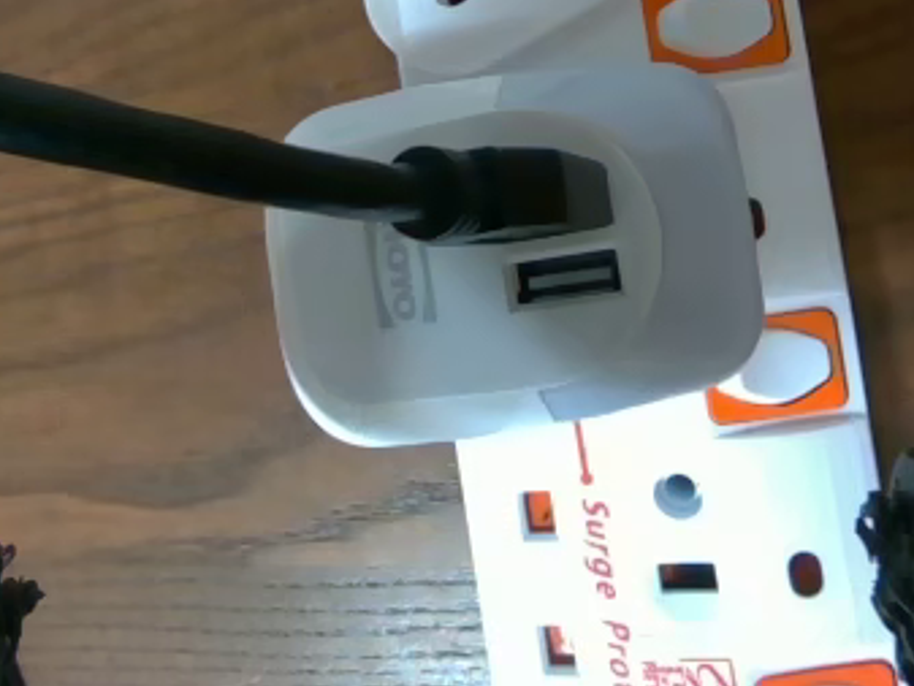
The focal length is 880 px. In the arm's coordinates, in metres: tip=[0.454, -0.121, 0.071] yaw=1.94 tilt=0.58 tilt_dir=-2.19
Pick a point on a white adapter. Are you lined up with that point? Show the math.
White adapter: at (454, 340)
Going straight down, the gripper lands at: (518, 462)
Error right in the picture ≈ -0.001 m
Error up in the picture ≈ 0.022 m
Picture right, in the arm's axes = (cos(yaw), sin(yaw)) = (cos(1.94), sin(1.94)) = (-0.361, 0.933)
Picture up, in the arm's axes = (-sin(yaw), cos(yaw)) = (-0.933, -0.361)
Move = error right × picture right + error up × picture up = -0.001 × (-0.361, 0.933) + 0.022 × (-0.933, -0.361) = (-0.020, -0.009) m
Goal = tip + move = (0.454, -0.121) + (-0.020, -0.009) = (0.434, -0.130) m
Length of the move = √((-0.020)² + (-0.009)²) = 0.022 m
Lined up (within 0.02 m)? 0.022 ≥ 0.02, so no
